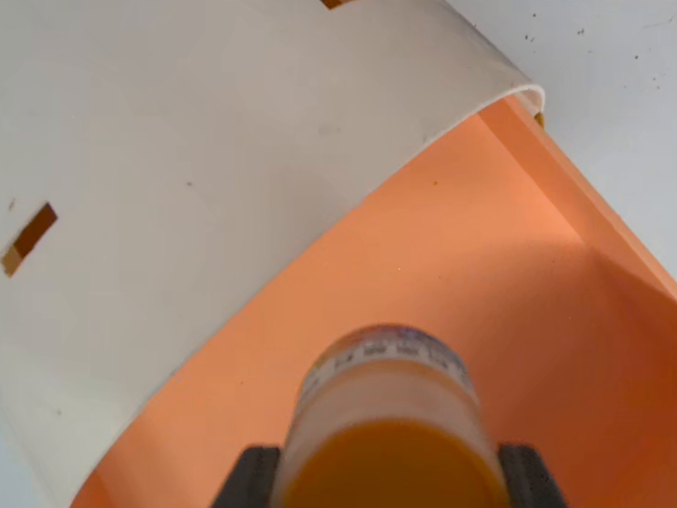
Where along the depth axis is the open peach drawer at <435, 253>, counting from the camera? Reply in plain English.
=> The estimated depth of the open peach drawer at <435, 253> from the camera is 232 mm.
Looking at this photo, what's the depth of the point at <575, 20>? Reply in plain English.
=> Judging by eye, the point at <575, 20> is 442 mm from the camera.
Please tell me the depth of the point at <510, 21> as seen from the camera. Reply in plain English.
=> In camera coordinates, the point at <510, 21> has a depth of 446 mm.
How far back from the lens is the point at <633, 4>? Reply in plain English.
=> The picture puts the point at <633, 4> at a depth of 441 mm.
